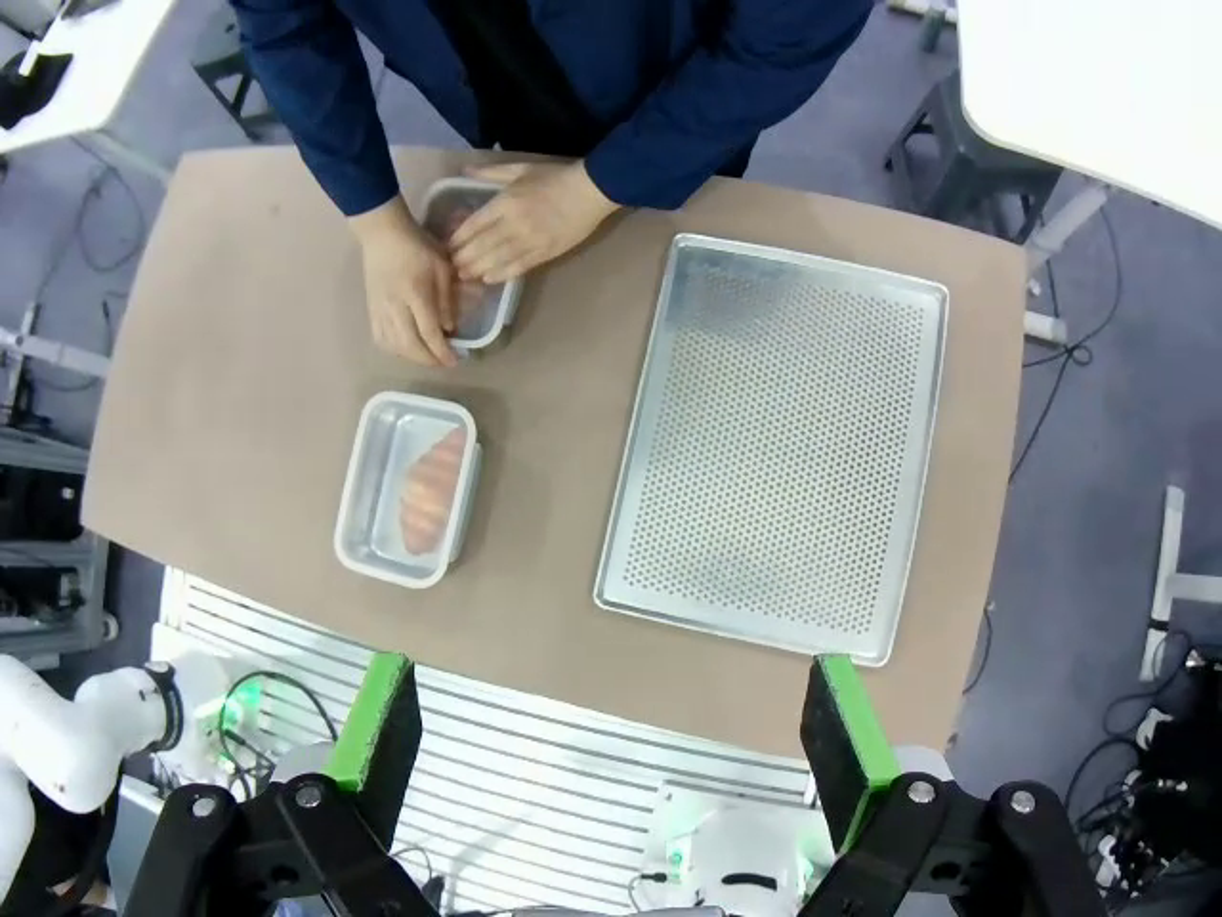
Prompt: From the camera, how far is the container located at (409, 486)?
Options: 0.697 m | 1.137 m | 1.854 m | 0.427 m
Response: 0.697 m

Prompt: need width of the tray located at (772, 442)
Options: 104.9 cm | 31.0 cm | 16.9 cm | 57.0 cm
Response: 31.0 cm

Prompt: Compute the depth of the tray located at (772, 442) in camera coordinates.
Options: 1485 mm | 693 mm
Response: 693 mm

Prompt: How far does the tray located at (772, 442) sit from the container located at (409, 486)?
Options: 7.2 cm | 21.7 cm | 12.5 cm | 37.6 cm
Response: 37.6 cm

